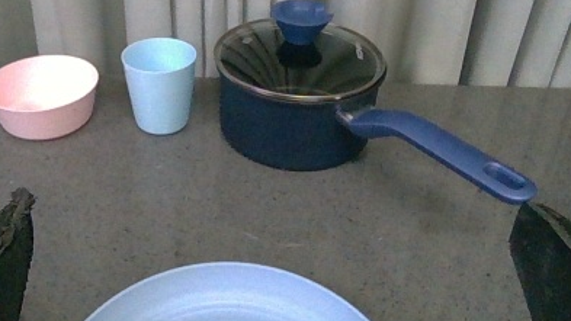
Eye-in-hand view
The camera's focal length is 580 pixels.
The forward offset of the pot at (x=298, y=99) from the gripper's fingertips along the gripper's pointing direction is 0.363 metres.
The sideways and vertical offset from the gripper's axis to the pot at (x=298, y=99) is 0.060 metres right and 0.195 metres down.
